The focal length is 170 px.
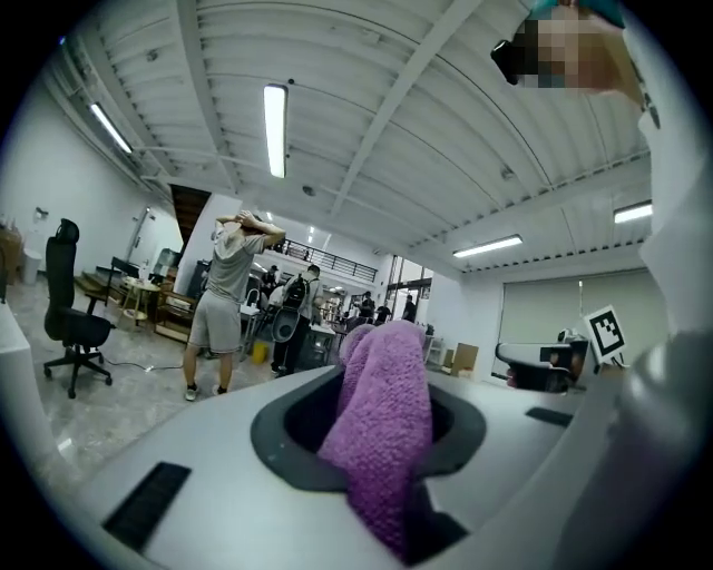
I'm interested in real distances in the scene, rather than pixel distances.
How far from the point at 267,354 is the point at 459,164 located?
3733 mm

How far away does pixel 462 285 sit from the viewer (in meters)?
4.16

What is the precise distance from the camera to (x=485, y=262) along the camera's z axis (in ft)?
10.93

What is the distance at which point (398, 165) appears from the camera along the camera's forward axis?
1.69m

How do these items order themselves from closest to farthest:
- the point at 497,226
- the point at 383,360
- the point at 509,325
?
the point at 383,360
the point at 497,226
the point at 509,325

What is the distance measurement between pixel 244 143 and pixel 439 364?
5914 millimetres

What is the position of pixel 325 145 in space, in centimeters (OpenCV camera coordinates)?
(-38.1, -159.9, 159.6)

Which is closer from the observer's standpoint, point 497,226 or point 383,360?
point 383,360

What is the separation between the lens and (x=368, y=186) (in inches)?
85.56

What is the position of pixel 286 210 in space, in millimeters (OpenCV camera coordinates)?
(-1342, -1363, 2855)

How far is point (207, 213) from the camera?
7.864 feet

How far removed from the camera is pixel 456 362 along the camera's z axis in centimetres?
352.6

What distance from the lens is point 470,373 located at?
116.15 inches

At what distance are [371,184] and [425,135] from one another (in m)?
0.99

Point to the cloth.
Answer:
(383, 423)

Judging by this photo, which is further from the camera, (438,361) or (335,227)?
(438,361)

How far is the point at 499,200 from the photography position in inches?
65.11

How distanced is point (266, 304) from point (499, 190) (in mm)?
4026
